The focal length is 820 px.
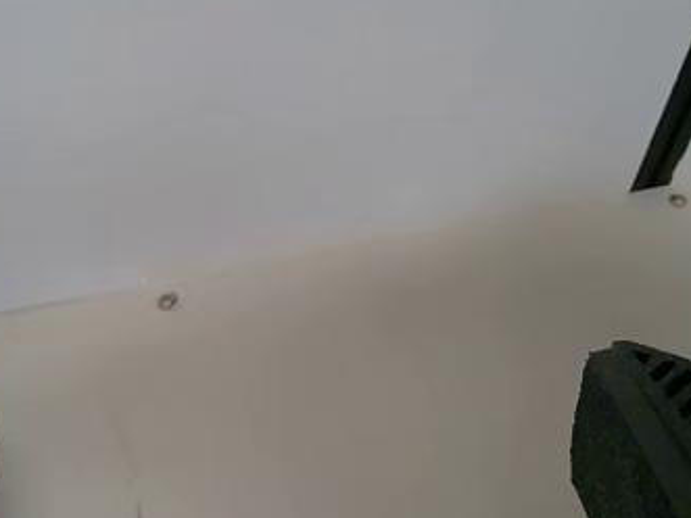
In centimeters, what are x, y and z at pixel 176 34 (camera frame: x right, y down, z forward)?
(-10.0, -13.2, 48.5)

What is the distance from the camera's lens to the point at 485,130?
24.07 inches

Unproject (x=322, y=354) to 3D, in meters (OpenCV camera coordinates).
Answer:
(-0.017, 0.072, 0.612)

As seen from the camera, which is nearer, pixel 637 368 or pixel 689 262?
pixel 637 368

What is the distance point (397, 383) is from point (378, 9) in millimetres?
260

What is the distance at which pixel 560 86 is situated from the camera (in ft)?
1.954

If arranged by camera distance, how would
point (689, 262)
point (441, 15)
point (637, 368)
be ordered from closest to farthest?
point (637, 368) < point (441, 15) < point (689, 262)

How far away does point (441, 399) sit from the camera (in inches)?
23.18

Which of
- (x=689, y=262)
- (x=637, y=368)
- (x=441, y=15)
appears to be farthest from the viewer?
(x=689, y=262)

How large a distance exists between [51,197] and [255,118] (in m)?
0.149

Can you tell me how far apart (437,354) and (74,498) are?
27.7 centimetres

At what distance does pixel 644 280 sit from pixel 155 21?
1.395 ft

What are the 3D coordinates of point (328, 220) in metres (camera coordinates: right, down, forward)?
(-0.013, -0.030, 0.641)

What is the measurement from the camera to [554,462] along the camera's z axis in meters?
0.557

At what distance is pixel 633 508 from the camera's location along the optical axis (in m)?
0.094

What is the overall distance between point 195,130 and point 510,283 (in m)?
0.278

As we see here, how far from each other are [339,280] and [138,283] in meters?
0.158

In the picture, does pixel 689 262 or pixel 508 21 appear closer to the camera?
pixel 508 21

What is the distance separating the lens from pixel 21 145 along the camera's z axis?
51.6cm

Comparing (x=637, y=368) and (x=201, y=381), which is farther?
(x=201, y=381)

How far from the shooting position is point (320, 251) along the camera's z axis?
2.192 ft

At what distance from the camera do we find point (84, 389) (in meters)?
0.589

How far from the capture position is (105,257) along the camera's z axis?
24.05 inches
